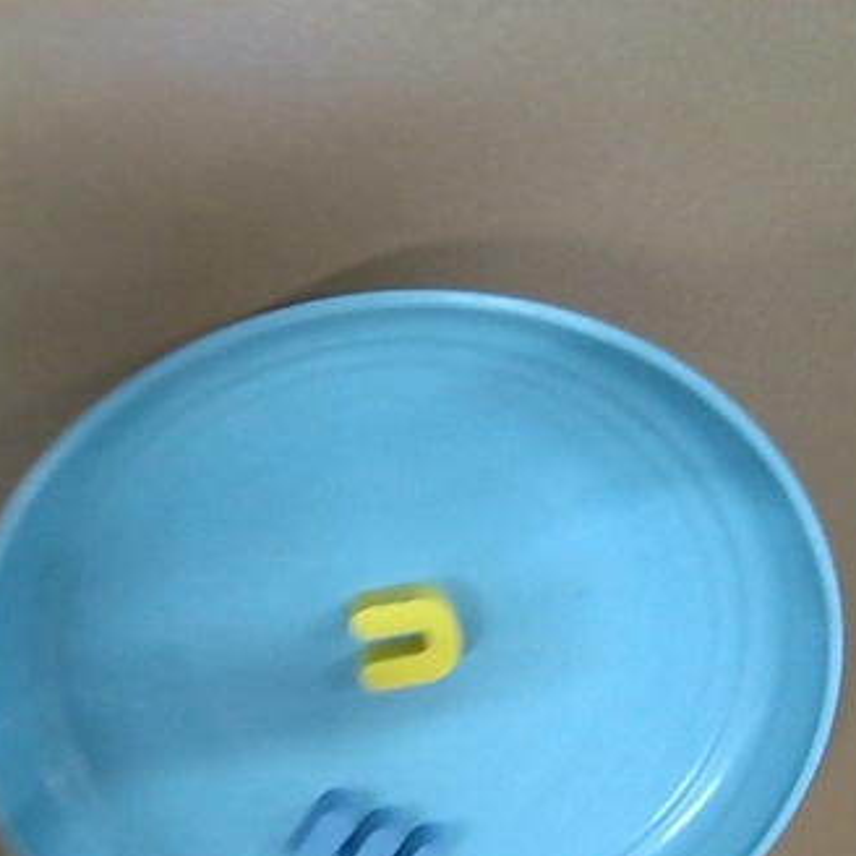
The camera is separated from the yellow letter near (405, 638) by 24.1 cm.
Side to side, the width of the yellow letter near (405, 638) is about 2.4 cm.
